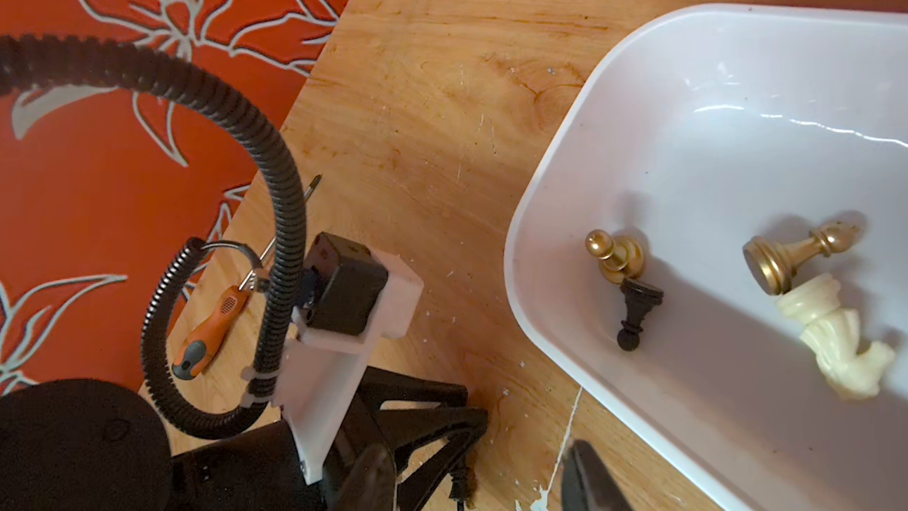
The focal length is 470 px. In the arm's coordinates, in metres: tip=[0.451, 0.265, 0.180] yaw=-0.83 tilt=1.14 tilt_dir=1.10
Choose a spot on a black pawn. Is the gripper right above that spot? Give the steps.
Black pawn: at (636, 314)
Where the gripper would land: (709, 497)
Offset right in the picture ~ -0.014 m
Offset up in the picture ~ 0.074 m
Picture right, in the arm's axes = (cos(yaw), sin(yaw)) = (cos(-0.83), sin(-0.83)) = (0.675, -0.738)
Picture up, in the arm's axes = (-sin(yaw), cos(yaw)) = (0.738, 0.675)
Move = offset right * picture right + offset up * picture up = -0.014 * (0.675, -0.738) + 0.074 * (0.738, 0.675) = (0.045, 0.060) m
Goal = tip + move = (0.451, 0.265) + (0.045, 0.060) = (0.496, 0.325) m
Length of the move = sqrt(0.045**2 + 0.060**2) = 0.075 m
Lined up (within 0.02 m)? 0.075 >= 0.02, so no
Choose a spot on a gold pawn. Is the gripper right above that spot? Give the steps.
Gold pawn: at (611, 254)
Where the gripper would land: (709, 497)
Offset right in the picture ~ -0.015 m
Offset up in the picture ~ 0.099 m
Picture right, in the arm's axes = (cos(yaw), sin(yaw)) = (cos(-0.83), sin(-0.83)) = (0.675, -0.738)
Picture up, in the arm's axes = (-sin(yaw), cos(yaw)) = (0.738, 0.675)
Move = offset right * picture right + offset up * picture up = -0.015 * (0.675, -0.738) + 0.099 * (0.738, 0.675) = (0.063, 0.078) m
Goal = tip + move = (0.451, 0.265) + (0.063, 0.078) = (0.514, 0.343) m
Length of the move = sqrt(0.063**2 + 0.078**2) = 0.100 m
Lined up (within 0.02 m)? 0.100 >= 0.02, so no
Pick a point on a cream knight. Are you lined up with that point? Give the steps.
Cream knight: at (836, 345)
Where the gripper would land: (709, 497)
Offset right in the picture ~ 0.063 m
Offset up in the picture ~ 0.045 m
Picture right, in the arm's axes = (cos(yaw), sin(yaw)) = (cos(-0.83), sin(-0.83)) = (0.675, -0.738)
Picture up, in the arm's axes = (-sin(yaw), cos(yaw)) = (0.738, 0.675)
Move = offset right * picture right + offset up * picture up = 0.063 * (0.675, -0.738) + 0.045 * (0.738, 0.675) = (0.076, -0.016) m
Goal = tip + move = (0.451, 0.265) + (0.076, -0.016) = (0.527, 0.249) m
Length of the move = sqrt(0.076**2 + (-0.016)**2) = 0.078 m
Lined up (within 0.02 m)? 0.078 >= 0.02, so no
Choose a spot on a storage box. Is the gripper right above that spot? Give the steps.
Storage box: at (769, 82)
Where the gripper would land: (709, 497)
Offset right in the picture ~ 0.074 m
Offset up in the picture ~ 0.158 m
Picture right, in the arm's axes = (cos(yaw), sin(yaw)) = (cos(-0.83), sin(-0.83)) = (0.675, -0.738)
Picture up, in the arm's axes = (-sin(yaw), cos(yaw)) = (0.738, 0.675)
Move = offset right * picture right + offset up * picture up = 0.074 * (0.675, -0.738) + 0.158 * (0.738, 0.675) = (0.167, 0.052) m
Goal = tip + move = (0.451, 0.265) + (0.167, 0.052) = (0.618, 0.317) m
Length of the move = sqrt(0.167**2 + 0.052**2) = 0.175 m
Lined up (within 0.02 m)? 0.175 >= 0.02, so no
